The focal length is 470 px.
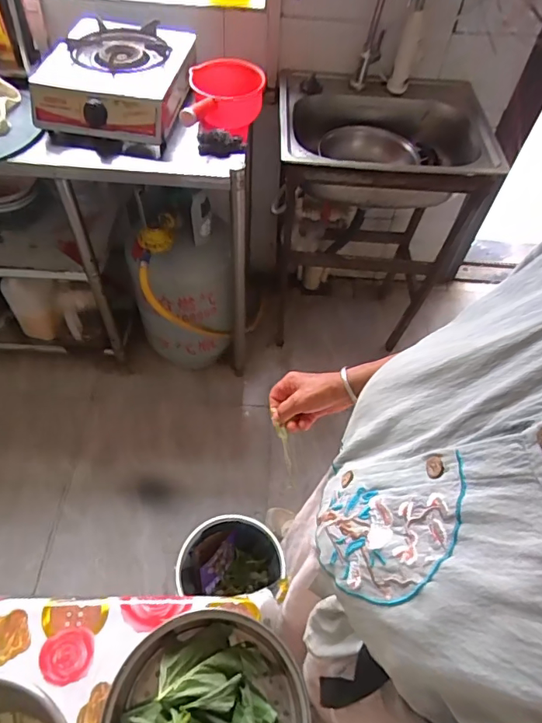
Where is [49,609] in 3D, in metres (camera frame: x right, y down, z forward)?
(-0.356, 0.398, 0.762)

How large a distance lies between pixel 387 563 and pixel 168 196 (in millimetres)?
1209

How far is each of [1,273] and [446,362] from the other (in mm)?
1343

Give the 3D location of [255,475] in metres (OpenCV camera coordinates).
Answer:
(-0.051, 0.364, 1.516)

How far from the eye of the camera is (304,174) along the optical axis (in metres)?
1.145

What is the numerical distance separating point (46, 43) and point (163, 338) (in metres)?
0.880

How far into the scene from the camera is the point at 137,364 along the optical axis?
1679mm

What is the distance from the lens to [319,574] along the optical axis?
0.552 metres

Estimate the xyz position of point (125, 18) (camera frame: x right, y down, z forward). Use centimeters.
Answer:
(-37.4, -88.0, 121.7)

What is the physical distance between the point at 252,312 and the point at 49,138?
3.021 ft

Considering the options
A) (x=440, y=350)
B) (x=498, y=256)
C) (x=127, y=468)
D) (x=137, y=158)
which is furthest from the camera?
(x=498, y=256)

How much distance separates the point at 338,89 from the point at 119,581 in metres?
1.513

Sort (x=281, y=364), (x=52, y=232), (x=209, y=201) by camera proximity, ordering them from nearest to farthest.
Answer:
1. (x=209, y=201)
2. (x=52, y=232)
3. (x=281, y=364)

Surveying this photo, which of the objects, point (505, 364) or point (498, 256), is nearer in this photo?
point (505, 364)

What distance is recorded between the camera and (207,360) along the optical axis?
164.3 centimetres

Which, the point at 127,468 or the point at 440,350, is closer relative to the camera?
the point at 440,350

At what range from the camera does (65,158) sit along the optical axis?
1057 mm

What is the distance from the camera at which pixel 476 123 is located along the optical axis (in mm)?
1320

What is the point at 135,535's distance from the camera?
54.81 inches

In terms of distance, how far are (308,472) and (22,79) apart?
1334 millimetres

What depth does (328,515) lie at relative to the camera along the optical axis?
36.3 centimetres

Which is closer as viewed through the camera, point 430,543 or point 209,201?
point 430,543

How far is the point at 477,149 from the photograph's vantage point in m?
1.258
